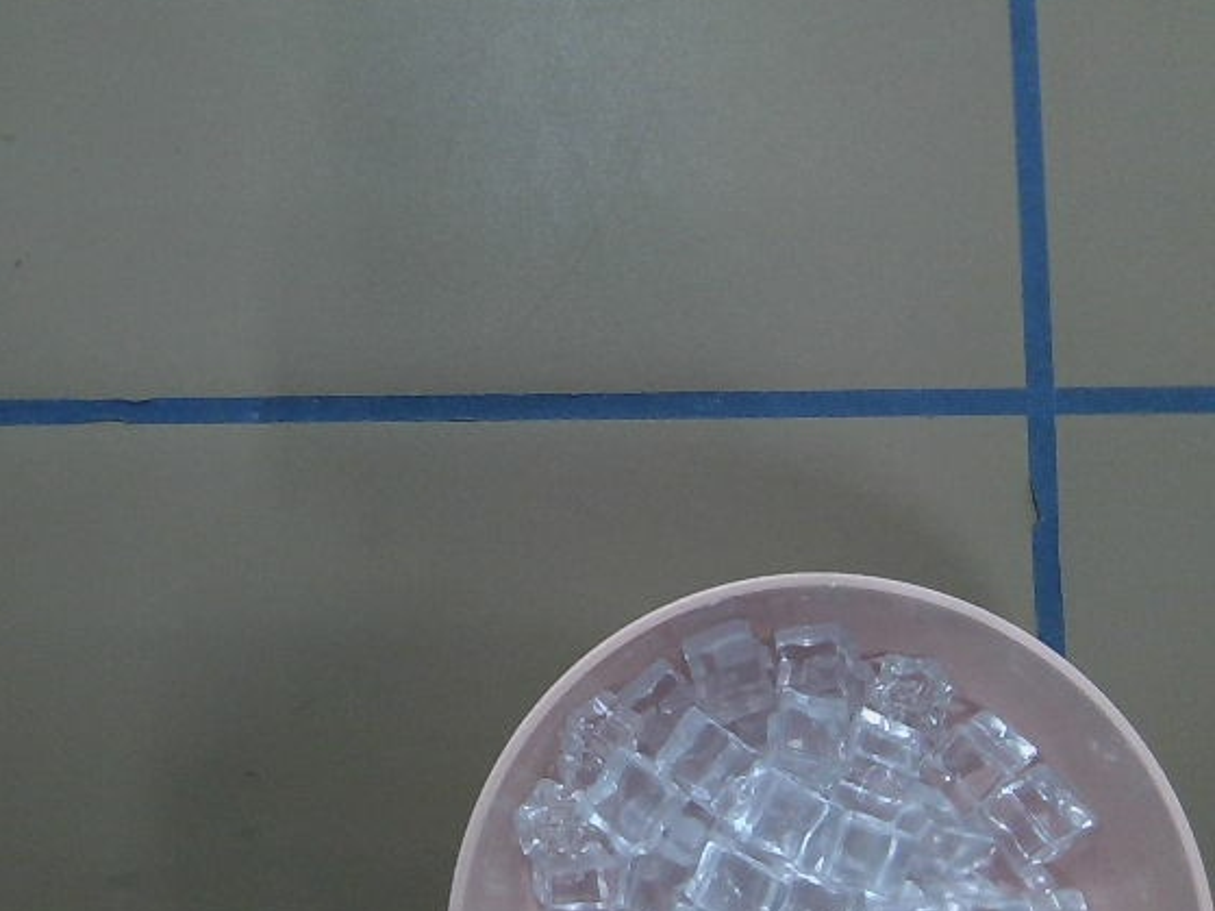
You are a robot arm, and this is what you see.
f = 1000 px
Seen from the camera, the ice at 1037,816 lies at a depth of 0.30 m.
